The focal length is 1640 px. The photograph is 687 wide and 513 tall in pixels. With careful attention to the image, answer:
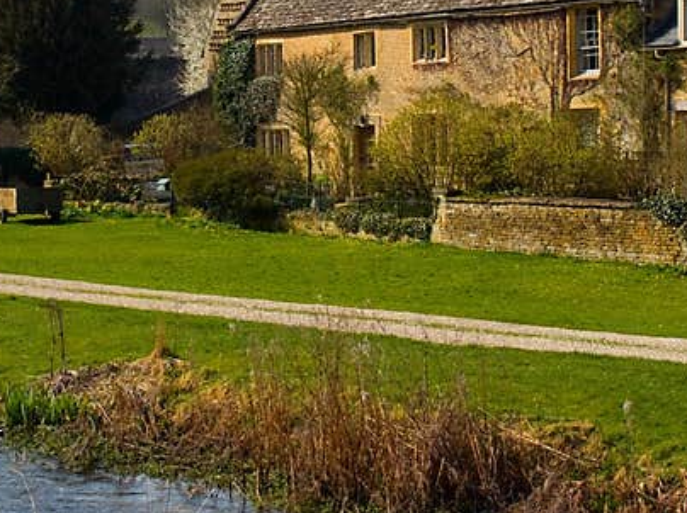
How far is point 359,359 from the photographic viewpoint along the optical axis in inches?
591

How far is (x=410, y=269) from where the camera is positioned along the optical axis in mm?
25345

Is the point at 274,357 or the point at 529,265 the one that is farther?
the point at 529,265

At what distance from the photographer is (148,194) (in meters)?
39.3

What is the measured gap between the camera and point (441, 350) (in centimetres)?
1696

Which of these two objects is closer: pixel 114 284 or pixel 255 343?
pixel 255 343

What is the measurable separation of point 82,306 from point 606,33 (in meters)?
17.0

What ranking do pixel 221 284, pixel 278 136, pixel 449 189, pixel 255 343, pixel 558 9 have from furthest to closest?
pixel 278 136
pixel 558 9
pixel 449 189
pixel 221 284
pixel 255 343

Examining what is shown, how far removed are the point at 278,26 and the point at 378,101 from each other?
449cm

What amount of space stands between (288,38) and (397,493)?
32169mm

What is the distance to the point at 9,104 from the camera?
50.4 metres

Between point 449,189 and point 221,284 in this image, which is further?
point 449,189

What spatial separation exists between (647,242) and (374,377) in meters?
11.2

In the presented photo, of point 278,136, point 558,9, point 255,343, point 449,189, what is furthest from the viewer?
point 278,136

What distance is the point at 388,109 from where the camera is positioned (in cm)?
4107

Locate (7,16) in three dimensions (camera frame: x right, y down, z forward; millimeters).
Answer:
(-10414, -7457, 50379)

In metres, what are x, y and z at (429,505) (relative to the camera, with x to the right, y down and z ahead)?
(0.67, 1.96, 13.06)

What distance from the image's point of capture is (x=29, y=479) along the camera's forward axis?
47.1 feet

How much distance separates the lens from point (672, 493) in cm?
1229

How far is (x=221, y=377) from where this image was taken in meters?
16.3

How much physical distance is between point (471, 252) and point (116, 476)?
13951mm

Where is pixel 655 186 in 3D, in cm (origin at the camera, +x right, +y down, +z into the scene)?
(510, -116, 2702)

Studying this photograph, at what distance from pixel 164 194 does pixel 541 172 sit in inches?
520
